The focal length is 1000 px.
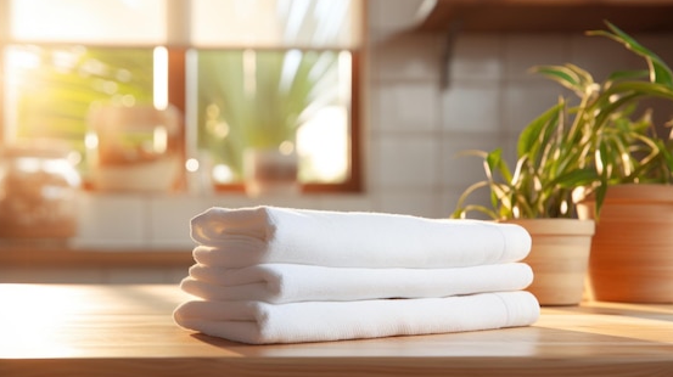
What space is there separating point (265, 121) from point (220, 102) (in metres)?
0.15

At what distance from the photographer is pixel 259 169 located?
2.92 meters

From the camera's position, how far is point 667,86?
1026 mm

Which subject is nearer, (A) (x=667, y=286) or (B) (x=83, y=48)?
(A) (x=667, y=286)

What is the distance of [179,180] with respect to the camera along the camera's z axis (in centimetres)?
305

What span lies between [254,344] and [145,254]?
1864 millimetres

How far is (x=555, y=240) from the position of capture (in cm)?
104

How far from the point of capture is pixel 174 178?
9.66 feet

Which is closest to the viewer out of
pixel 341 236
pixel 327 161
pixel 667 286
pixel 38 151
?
pixel 341 236

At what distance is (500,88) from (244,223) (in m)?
2.42

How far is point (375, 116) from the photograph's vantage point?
9.81 ft

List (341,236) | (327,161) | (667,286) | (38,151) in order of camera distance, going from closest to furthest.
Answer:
(341,236)
(667,286)
(38,151)
(327,161)

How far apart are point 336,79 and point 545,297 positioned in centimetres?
214

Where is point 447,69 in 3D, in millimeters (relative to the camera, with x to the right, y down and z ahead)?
(327, -350, 2948)

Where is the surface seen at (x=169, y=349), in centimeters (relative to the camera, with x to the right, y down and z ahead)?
(-10, 10, 62)

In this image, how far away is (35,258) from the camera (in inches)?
94.9

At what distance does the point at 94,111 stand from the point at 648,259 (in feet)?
6.85

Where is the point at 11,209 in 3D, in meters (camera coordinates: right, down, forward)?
(-0.84, 0.06, 2.59)

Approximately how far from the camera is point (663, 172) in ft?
3.71

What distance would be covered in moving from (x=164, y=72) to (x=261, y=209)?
2.48 meters

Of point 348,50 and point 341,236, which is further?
point 348,50

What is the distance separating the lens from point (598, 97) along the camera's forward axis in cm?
110

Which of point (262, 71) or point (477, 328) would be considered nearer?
point (477, 328)
